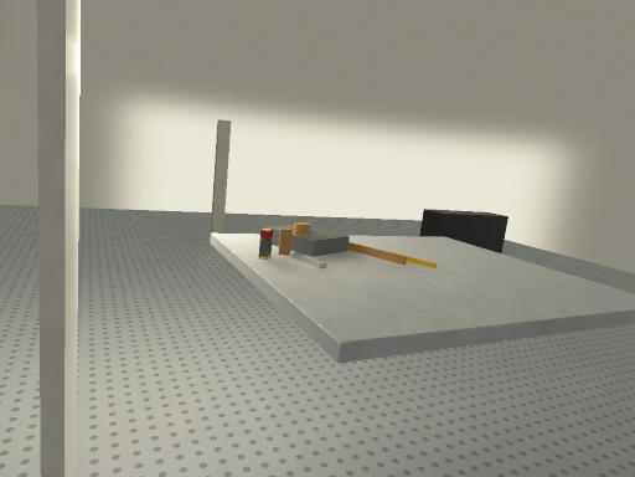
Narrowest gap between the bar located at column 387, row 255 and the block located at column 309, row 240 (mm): 13 mm
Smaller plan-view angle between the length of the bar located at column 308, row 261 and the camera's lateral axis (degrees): 51 deg
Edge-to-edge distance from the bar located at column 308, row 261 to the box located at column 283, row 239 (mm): 15 mm
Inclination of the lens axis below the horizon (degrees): 11 deg
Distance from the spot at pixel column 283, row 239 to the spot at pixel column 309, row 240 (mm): 63 mm
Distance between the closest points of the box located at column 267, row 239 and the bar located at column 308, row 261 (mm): 51 mm
